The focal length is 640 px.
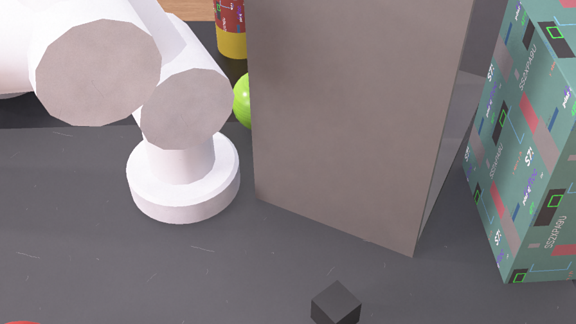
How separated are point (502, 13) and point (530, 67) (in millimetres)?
231

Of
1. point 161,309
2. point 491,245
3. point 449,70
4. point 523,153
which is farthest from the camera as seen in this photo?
point 491,245

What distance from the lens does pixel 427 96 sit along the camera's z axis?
1.556 ft

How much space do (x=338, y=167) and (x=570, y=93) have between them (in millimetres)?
203

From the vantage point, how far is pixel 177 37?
53.0 cm

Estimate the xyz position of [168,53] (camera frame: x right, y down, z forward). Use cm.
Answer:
(-9.6, -8.8, 52.0)

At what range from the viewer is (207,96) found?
546 mm

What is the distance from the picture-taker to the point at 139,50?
43.5 centimetres

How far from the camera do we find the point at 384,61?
18.53 inches

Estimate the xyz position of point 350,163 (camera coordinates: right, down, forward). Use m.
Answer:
(0.055, 0.001, 0.561)

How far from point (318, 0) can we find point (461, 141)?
31.0 cm

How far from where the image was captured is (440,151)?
0.694 meters

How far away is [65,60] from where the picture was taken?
16.23 inches

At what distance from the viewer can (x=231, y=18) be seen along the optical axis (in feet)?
2.559

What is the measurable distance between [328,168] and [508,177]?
6.21 inches

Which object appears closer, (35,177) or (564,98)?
(564,98)

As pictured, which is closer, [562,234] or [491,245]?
[562,234]

